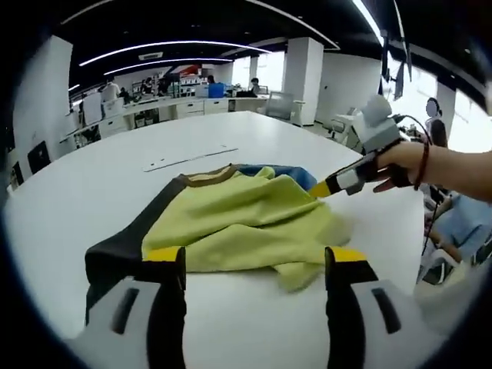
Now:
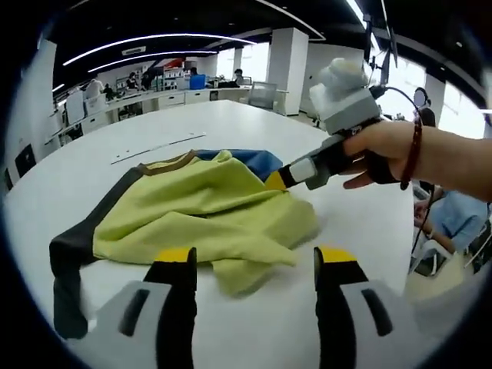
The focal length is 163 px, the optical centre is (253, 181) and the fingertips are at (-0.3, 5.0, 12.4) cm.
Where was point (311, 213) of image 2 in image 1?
[346, 223]
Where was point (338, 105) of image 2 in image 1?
[374, 130]
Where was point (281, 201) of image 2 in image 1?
[323, 211]
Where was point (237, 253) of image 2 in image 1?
[298, 257]
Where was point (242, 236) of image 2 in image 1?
[300, 244]
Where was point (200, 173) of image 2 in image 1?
[254, 188]
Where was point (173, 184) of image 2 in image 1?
[227, 197]
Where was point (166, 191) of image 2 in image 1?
[220, 203]
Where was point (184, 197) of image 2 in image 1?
[238, 209]
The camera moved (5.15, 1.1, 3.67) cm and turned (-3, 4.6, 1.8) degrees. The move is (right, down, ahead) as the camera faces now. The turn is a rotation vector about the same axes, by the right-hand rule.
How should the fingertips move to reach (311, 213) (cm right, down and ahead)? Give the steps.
Match in image 1: (346, 223)
Lens distortion: too large to triangulate
Depth by eye ≈ 18.8 cm
Right of the camera ≈ 7.1 cm
Down from the camera ≈ 3.9 cm
From the fingertips = (right, down, depth) − fingertips = (7.1, 3.9, 18.8) − (-0.3, 5.0, 12.4) = (7.4, -1.1, 6.4) cm
Would closing now pinch that exact spot? no
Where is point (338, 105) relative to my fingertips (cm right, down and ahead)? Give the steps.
Match in image 1: (374, 130)
Lens distortion: too large to triangulate
Depth by eye ≈ 13.4 cm
Right of the camera ≈ 8.5 cm
Down from the camera ≈ -7.6 cm
From the fingertips = (right, down, depth) − fingertips = (8.5, -7.6, 13.4) − (-0.3, 5.0, 12.4) = (8.8, -12.6, 1.0) cm
Would closing now pinch that exact spot? no
